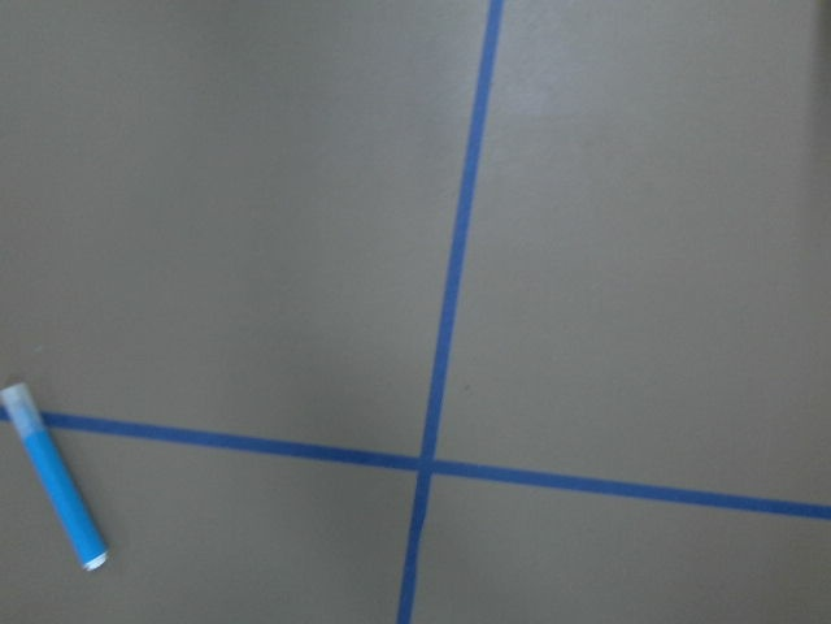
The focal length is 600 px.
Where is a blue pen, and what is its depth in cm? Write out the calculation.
Pixel: (91, 549)
Edges: (10, 386), (98, 565)
Size in pixels = √((98 - 10)² + (565 - 386)²) = 199 px
Real size ≈ 13.4 cm
Distance = focal length · real size / size in pixels = 600 · 13.4 / 199 = 40.4 cm
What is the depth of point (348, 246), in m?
0.413
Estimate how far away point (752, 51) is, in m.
0.427
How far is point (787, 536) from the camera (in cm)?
41.4
